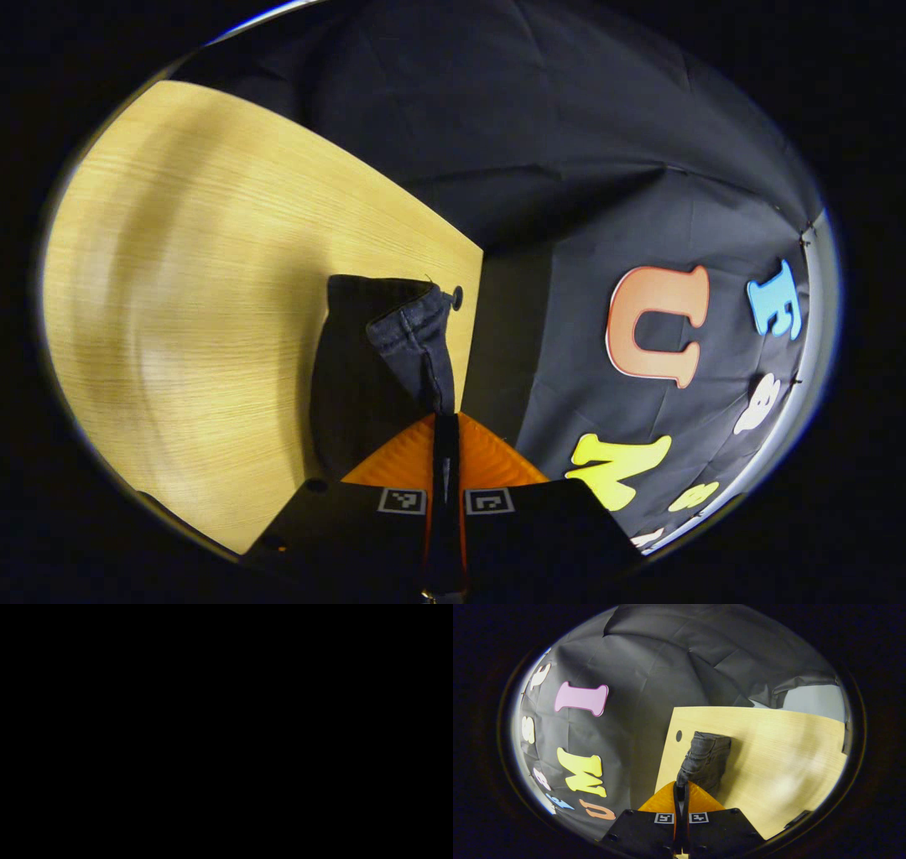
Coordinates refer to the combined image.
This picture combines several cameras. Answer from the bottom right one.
the surface at [603, 680] range from camera:
40 cm
camera-nearest of the surface at [747, 787] and the surface at [634, 679]:
the surface at [747, 787]
depth of the surface at [664, 709]:
60 cm
measured depth of the surface at [657, 673]:
51 cm
the surface at [657, 673] ↔ the surface at [653, 730] distance:
35 cm
